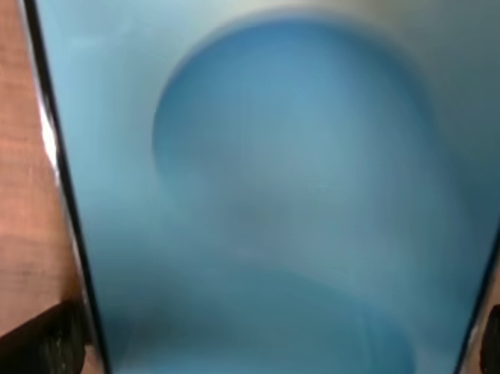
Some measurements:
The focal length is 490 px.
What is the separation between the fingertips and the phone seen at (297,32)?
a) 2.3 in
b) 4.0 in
a) 2.3 in
